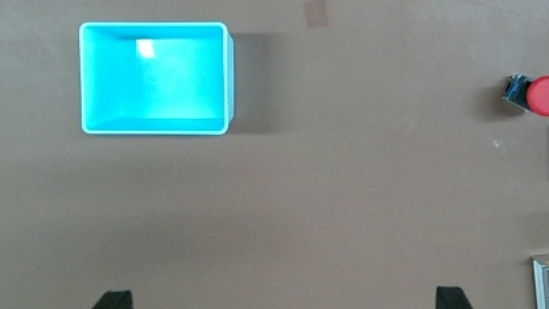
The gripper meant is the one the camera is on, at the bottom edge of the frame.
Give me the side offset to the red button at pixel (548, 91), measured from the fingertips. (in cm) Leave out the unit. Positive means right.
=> 22.4
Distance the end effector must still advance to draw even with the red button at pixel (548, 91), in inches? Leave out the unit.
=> 12.6
